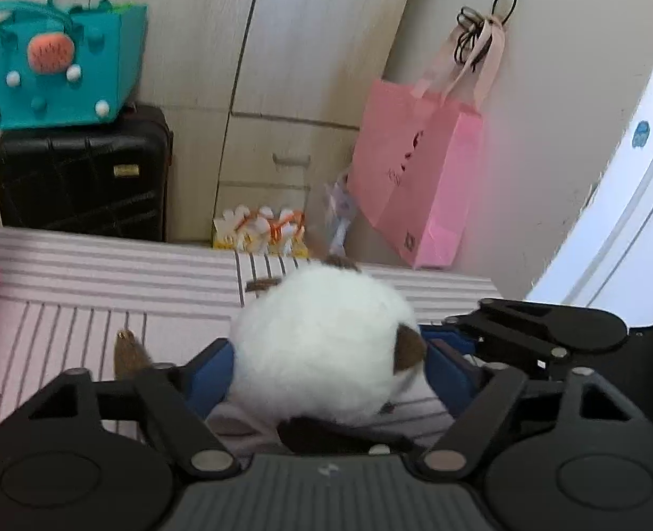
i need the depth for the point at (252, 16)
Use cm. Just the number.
71.3
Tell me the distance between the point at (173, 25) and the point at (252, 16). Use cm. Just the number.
17.1
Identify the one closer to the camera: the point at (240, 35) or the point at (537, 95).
point at (537, 95)
